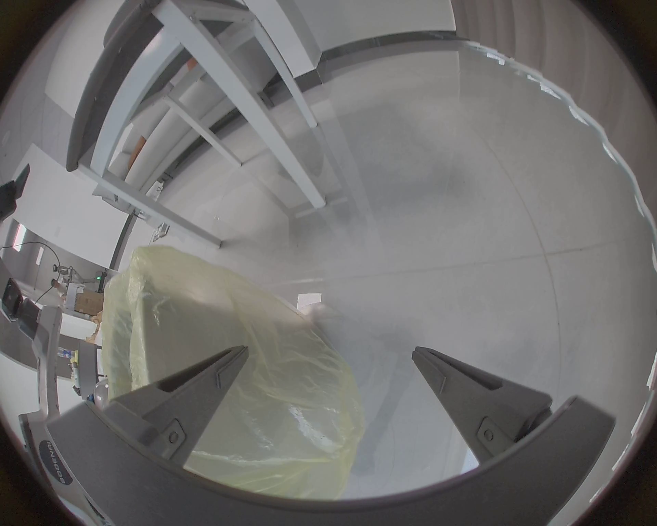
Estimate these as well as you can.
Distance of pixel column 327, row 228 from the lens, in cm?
approx. 34 cm

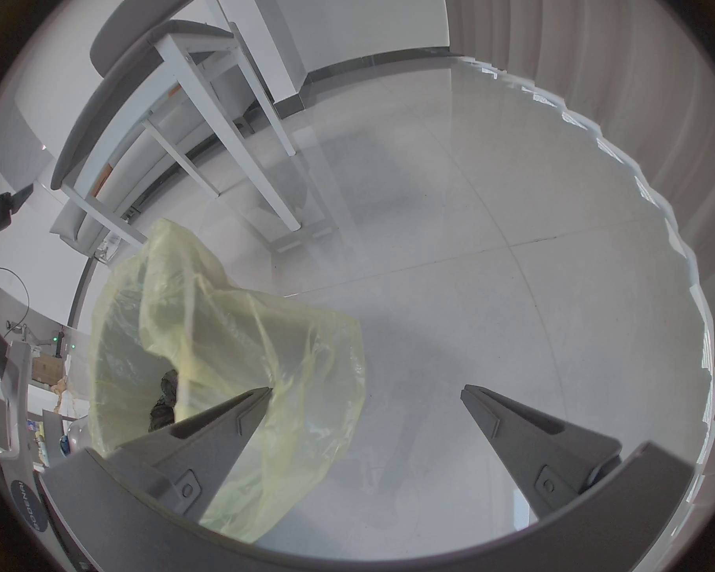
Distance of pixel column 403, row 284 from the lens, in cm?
approx. 31 cm

